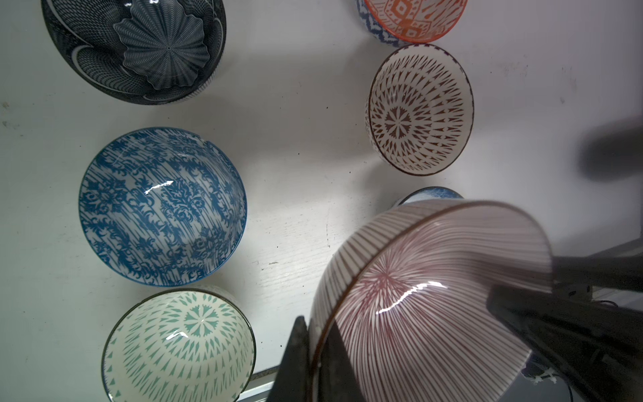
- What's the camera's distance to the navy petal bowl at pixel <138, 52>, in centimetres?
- The depth is 19.6 cm.
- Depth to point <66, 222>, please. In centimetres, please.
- The camera is 21.0 cm from point <66, 222>.
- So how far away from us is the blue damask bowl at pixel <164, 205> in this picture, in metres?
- It's 0.216 m away.
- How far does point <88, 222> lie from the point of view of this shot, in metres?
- Point <88, 222> sits about 0.167 m away.
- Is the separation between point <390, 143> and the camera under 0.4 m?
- Yes
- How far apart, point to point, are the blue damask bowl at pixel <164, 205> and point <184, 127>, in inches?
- About 2.9 in apart.
